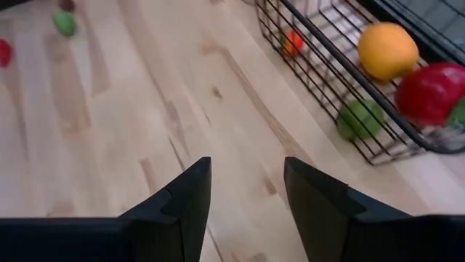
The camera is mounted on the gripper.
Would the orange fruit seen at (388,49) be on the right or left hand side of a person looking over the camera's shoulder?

Right.

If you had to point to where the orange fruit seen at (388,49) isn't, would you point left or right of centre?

Left.

